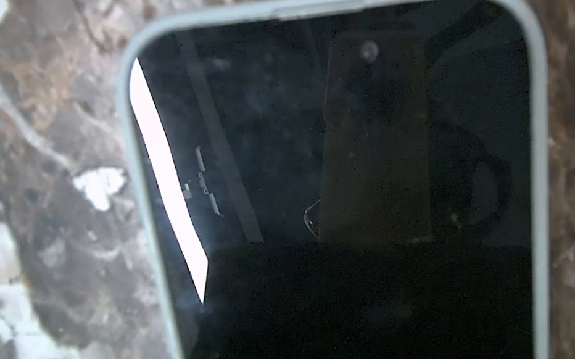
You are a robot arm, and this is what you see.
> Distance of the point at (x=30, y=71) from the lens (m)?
Approximately 0.09 m
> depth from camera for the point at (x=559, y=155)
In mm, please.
Approximately 76 mm
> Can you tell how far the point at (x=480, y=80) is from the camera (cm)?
Approximately 7 cm
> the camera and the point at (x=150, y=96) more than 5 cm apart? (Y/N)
Y
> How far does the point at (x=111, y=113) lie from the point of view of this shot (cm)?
Approximately 9 cm
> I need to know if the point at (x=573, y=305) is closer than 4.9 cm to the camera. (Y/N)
N
